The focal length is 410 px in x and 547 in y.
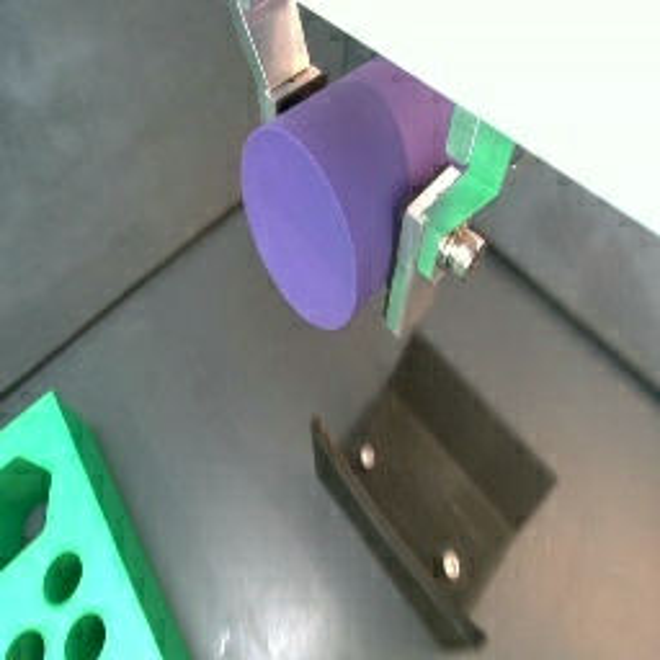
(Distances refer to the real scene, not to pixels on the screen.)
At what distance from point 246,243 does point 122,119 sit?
131 millimetres

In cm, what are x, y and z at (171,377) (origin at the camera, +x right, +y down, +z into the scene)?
(-12.5, 2.8, 33.4)

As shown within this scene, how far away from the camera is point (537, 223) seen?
34.8cm

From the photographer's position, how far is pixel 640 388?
1.041 ft

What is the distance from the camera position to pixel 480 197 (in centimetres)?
10.3

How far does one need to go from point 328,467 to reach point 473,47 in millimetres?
212

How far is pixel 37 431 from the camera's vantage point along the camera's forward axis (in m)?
0.264

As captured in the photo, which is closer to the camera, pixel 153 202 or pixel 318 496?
pixel 318 496

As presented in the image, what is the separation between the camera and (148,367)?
33.8 centimetres

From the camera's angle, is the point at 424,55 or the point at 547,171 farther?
the point at 547,171

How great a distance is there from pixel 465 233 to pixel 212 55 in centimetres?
35.1

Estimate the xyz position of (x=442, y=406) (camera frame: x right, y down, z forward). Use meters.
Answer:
(0.087, 0.040, 0.294)

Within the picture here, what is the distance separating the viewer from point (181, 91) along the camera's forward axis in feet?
1.200

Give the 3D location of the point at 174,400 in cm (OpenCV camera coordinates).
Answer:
(-12.0, 4.1, 32.5)

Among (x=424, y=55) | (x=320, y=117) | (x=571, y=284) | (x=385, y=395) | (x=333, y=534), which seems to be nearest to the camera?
(x=424, y=55)

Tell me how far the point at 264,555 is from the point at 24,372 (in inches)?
9.16

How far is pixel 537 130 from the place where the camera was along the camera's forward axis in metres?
0.069

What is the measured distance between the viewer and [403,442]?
0.299 metres

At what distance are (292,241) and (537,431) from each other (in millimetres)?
260

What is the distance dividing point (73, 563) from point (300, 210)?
0.236 metres

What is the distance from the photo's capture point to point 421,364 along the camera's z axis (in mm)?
300

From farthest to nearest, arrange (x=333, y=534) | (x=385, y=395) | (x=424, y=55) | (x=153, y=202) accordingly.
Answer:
(x=153, y=202) > (x=385, y=395) > (x=333, y=534) > (x=424, y=55)

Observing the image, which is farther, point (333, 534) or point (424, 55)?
point (333, 534)
